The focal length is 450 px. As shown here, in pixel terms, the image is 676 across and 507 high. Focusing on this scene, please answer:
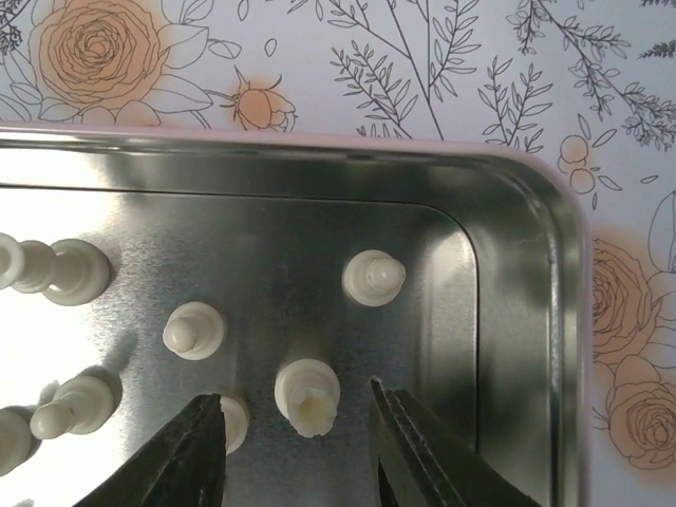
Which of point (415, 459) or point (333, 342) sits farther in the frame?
point (333, 342)

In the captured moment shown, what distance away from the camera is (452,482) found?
0.060 meters

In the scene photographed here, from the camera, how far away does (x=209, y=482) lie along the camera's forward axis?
81 mm

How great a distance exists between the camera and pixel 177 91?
0.454ft

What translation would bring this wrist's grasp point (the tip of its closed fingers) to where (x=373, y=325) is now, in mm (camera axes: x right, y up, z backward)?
(17, 14, -39)

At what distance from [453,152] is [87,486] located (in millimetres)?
128

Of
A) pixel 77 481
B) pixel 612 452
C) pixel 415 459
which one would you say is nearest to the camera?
pixel 415 459

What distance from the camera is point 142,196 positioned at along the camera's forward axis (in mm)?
128

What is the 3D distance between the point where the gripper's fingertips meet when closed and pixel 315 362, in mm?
32

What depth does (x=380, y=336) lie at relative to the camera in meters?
0.133

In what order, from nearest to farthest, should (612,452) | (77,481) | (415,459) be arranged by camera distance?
(415,459), (77,481), (612,452)

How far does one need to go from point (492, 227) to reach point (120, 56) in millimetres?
123

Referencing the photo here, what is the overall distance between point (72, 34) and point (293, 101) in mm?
74

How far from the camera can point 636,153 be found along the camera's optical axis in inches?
6.02

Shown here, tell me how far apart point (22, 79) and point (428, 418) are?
5.96 inches

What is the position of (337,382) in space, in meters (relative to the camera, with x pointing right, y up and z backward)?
(0.000, -0.036, -0.126)

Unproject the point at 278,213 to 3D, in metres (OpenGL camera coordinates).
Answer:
(-0.018, 0.012, -0.132)

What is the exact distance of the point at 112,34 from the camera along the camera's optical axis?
13.8cm

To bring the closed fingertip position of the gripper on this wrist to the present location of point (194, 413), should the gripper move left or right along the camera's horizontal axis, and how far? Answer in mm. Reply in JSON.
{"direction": "left", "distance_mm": 19}

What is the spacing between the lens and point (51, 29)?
0.445 ft

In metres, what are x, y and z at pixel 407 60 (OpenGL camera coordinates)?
(0.022, 0.062, -0.147)

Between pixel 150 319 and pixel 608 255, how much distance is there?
5.56 inches

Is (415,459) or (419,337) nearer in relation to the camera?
(415,459)

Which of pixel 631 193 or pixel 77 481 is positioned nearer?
pixel 77 481

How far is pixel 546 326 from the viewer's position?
0.330 feet

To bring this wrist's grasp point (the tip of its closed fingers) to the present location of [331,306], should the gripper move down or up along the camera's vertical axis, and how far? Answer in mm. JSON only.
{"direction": "up", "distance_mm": 19}
